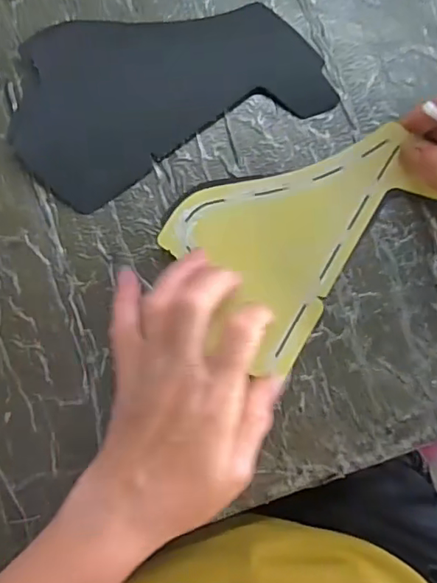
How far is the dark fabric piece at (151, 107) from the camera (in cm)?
33.5
